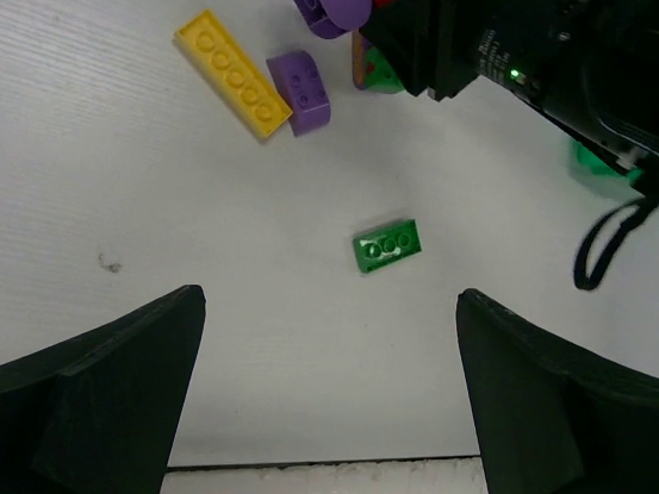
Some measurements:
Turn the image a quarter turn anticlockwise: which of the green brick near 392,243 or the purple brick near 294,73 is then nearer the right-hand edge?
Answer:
the green brick
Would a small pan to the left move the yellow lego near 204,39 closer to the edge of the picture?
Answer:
no
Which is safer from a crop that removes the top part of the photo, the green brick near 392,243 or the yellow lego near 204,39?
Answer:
the green brick
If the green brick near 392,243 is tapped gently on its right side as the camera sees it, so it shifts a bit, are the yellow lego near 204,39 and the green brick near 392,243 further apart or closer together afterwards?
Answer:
closer together
